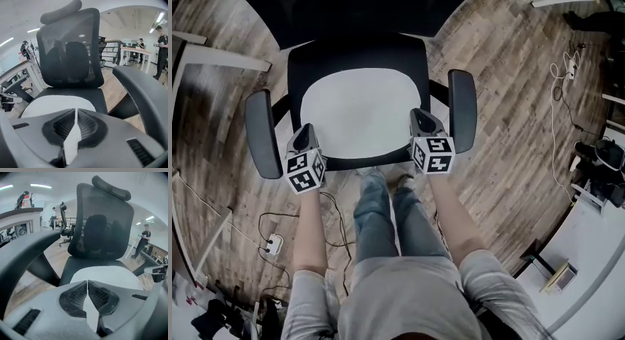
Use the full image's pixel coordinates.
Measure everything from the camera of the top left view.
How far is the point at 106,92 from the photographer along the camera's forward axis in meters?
0.926

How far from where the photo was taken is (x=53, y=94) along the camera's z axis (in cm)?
33.8

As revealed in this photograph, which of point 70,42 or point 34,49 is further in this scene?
point 34,49

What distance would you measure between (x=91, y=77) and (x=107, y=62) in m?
2.242

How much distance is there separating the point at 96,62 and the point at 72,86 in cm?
23.1

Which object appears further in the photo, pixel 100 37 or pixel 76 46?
pixel 100 37

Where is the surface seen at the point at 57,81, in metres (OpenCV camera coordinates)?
(-0.206, -0.016, 0.372)

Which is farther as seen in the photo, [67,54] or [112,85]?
[112,85]

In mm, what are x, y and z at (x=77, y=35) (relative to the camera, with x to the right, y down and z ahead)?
(-25, -280, 239)

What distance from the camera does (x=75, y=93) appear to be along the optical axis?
13.48 inches

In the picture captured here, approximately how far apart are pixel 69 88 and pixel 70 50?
264 millimetres

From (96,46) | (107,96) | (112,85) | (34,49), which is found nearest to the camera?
(96,46)

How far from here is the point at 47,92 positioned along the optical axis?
1.144 feet

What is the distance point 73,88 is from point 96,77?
0.593 feet

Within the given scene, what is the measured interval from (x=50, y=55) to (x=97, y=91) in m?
0.412

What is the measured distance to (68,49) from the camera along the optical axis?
273 mm

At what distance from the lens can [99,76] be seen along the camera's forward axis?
311 mm

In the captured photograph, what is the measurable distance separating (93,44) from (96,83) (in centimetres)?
22.8

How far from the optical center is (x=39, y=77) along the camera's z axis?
3.381 feet

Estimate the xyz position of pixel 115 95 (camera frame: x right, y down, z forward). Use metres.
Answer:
(0.543, 0.188, 0.846)

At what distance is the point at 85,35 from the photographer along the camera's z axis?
0.234m

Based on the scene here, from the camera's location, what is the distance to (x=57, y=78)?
0.357m

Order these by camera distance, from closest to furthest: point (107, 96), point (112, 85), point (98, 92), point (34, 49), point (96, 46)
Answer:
point (96, 46)
point (98, 92)
point (107, 96)
point (112, 85)
point (34, 49)
